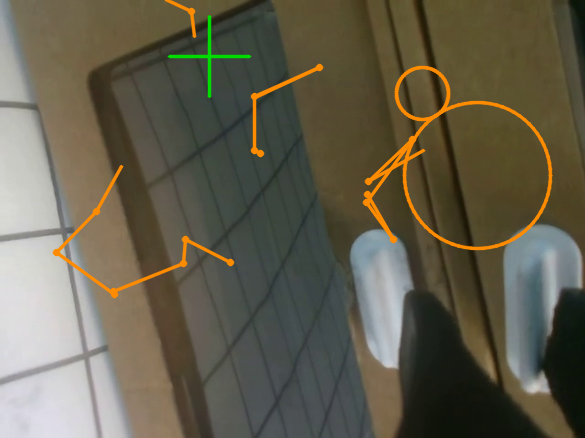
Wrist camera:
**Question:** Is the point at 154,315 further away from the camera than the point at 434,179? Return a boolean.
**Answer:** True

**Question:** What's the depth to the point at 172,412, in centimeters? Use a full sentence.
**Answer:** The z-distance from the camera to the point at 172,412 is 20.6 cm.

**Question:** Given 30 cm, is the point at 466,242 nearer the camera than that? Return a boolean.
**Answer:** True

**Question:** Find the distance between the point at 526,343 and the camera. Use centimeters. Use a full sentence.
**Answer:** From the viewpoint of this photo, the point at 526,343 is 12.8 cm away.

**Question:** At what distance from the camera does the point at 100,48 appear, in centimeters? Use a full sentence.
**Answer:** In this image, the depth of the point at 100,48 is roughly 19.0 cm.

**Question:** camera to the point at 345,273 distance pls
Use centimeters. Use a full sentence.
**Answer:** Judging by eye, the point at 345,273 is 15.9 cm from the camera.

